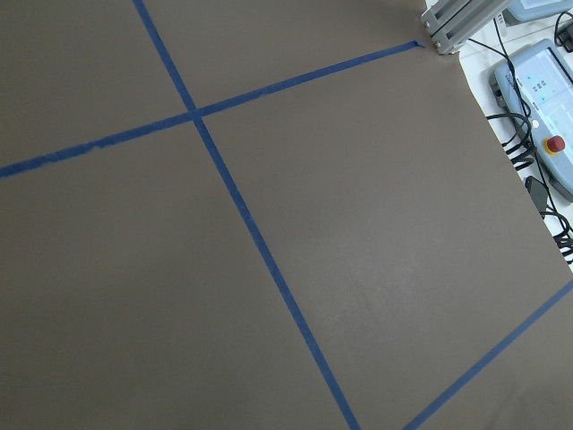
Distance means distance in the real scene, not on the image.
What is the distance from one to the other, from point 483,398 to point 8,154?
549 mm

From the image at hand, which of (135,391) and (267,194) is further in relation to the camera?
(267,194)

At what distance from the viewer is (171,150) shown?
41.1 cm

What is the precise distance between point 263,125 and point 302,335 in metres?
0.227

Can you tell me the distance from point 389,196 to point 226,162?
199 mm

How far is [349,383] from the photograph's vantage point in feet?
1.375

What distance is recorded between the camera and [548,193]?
28.91 inches

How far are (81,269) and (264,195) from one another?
18.6 cm

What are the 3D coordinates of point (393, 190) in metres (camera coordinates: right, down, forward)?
(0.128, -0.028, 0.502)

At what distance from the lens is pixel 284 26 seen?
0.503 metres

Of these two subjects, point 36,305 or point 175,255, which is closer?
point 36,305

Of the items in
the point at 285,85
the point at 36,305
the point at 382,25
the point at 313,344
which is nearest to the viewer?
the point at 36,305

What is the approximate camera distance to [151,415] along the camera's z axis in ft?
1.136

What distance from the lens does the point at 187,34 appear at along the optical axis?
1.479 ft

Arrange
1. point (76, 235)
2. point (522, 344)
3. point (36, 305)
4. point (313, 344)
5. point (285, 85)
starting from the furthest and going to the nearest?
point (522, 344) → point (285, 85) → point (313, 344) → point (76, 235) → point (36, 305)

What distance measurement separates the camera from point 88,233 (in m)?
0.363

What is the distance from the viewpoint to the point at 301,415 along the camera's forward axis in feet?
1.290

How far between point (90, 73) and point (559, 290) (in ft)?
2.079

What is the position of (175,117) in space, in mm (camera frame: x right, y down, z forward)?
(-114, -98, 421)

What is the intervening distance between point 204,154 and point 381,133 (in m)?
0.227

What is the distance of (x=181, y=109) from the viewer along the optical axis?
16.75 inches

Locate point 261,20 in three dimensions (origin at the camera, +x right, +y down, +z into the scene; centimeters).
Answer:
(-3.1, -23.1, 49.3)

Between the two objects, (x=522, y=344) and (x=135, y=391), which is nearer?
(x=135, y=391)
